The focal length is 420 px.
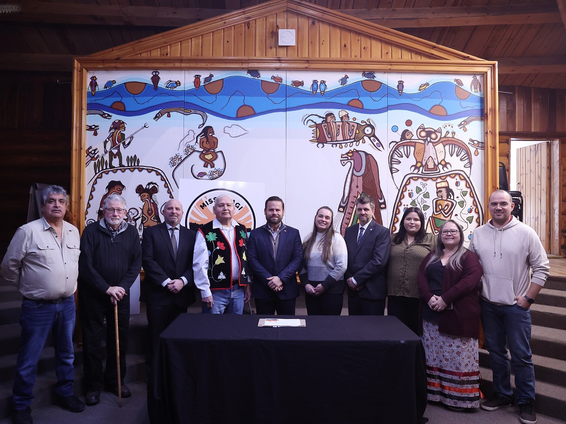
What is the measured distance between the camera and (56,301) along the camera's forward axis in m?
2.86

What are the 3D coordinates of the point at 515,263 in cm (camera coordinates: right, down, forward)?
(167, 37, 303)

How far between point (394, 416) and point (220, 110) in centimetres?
339

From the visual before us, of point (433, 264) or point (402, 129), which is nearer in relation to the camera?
point (433, 264)

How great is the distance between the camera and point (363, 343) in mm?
2363

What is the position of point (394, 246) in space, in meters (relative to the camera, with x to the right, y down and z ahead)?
(0.93, 0.29, 3.47)

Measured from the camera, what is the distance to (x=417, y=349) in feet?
7.92

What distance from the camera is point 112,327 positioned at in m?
3.25

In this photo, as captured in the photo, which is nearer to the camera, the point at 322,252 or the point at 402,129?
the point at 322,252

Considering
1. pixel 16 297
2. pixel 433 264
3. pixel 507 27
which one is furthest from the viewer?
pixel 507 27

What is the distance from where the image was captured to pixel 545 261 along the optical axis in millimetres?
3011

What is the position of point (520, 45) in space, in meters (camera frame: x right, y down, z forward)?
(3.68, -2.58, 6.54)

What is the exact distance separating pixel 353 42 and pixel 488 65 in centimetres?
148

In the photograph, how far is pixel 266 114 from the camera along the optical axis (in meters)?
4.55

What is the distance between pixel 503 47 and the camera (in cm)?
659

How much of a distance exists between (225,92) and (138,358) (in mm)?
2848

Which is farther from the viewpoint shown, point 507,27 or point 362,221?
point 507,27

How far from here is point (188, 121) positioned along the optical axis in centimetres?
450

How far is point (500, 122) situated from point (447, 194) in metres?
3.71

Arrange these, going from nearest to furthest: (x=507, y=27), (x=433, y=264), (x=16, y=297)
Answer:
(x=433, y=264)
(x=16, y=297)
(x=507, y=27)

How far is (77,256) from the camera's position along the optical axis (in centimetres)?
300

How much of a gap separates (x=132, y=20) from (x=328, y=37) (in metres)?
2.96

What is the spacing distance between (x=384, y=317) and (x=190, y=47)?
11.5ft
